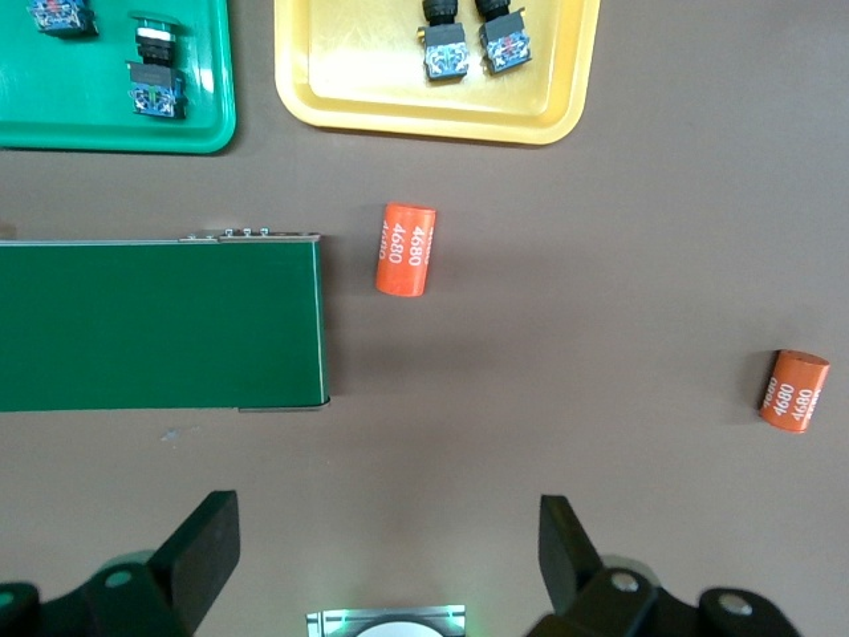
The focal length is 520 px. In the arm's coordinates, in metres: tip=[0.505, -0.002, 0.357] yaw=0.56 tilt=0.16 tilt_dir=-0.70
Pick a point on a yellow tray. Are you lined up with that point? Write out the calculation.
Yellow tray: at (349, 67)
Going straight down, the gripper lands at: (394, 291)
Offset right in the image ≈ -0.034 m
Offset up in the image ≈ 0.197 m
Image right, in the arm's axes = (cos(yaw), sin(yaw)) = (cos(0.56), sin(0.56)) = (0.847, 0.531)
Image up, in the arm's axes = (-sin(yaw), cos(yaw)) = (-0.531, 0.847)
Move = offset right × image right + offset up × image up = -0.034 × (0.847, 0.531) + 0.197 × (-0.531, 0.847) = (-0.133, 0.149) m
New position = tip + move = (0.505, -0.002) + (-0.133, 0.149) = (0.372, 0.147) m
Length of the move = √((-0.133)² + 0.149²) = 0.200 m
Lined up (within 0.02 m)? 0.200 ≥ 0.02, so no
